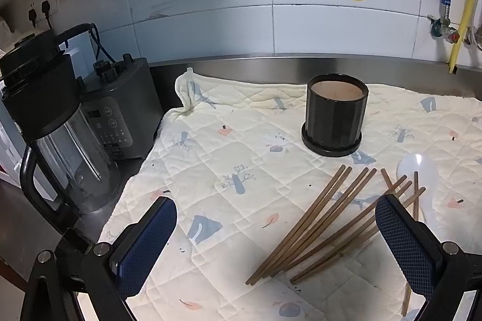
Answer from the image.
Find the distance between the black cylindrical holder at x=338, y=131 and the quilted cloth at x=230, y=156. 189 mm
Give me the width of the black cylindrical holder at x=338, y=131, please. 95 mm
